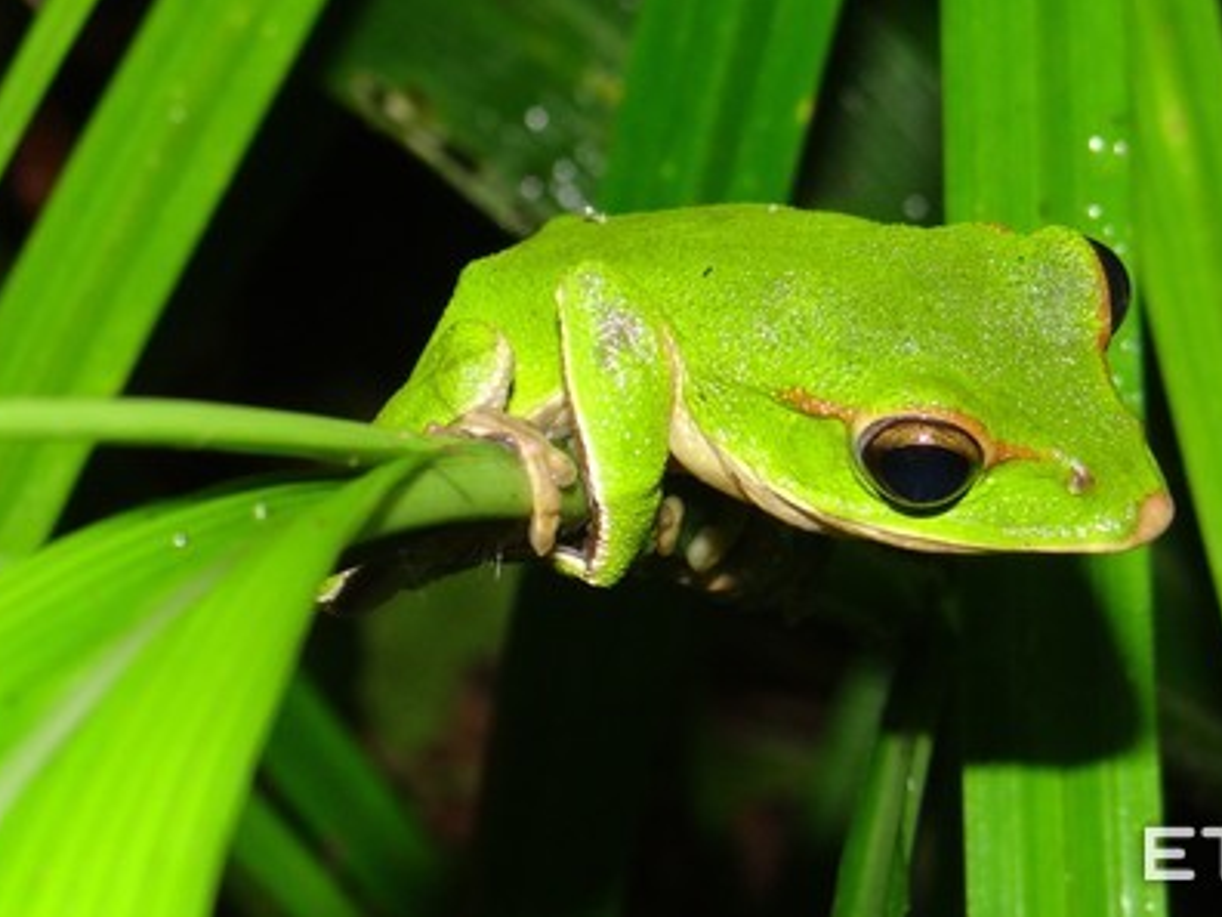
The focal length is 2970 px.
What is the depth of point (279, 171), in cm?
26.5
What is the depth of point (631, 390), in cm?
17.8
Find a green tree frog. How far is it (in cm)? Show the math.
Position in the image: (797, 378)
Endpoints: (427, 353), (1137, 421)
Apparent span = √((1137 - 427)² + (421 - 353)²) = 713 px
True span ≈ 4.3 cm
Depth = focal length × true span / apparent span = 2970 × 4.3 / 713 = 17.9 cm
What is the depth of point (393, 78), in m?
0.249
